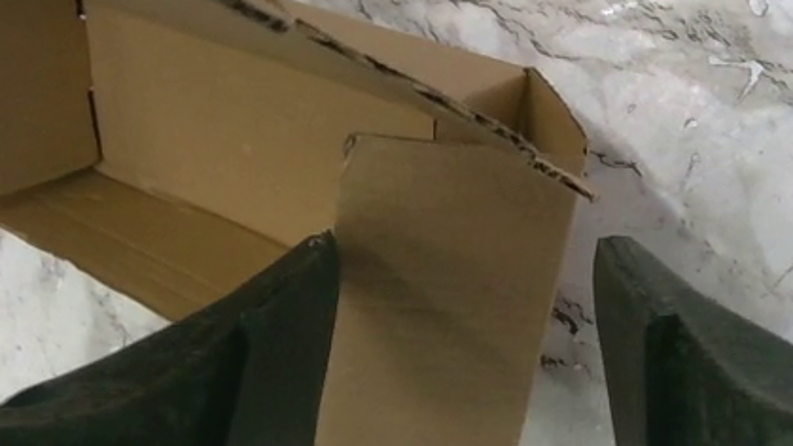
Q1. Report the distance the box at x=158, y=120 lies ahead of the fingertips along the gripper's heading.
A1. Around 0.098 m

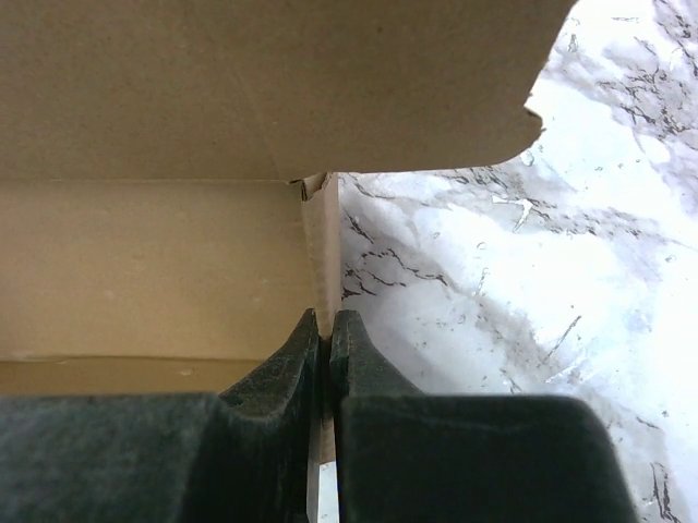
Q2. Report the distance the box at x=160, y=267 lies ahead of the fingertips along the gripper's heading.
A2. Around 0.025 m

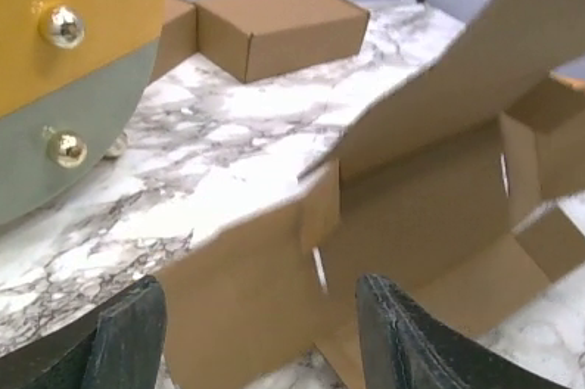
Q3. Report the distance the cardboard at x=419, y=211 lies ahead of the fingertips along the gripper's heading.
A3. Around 0.153 m

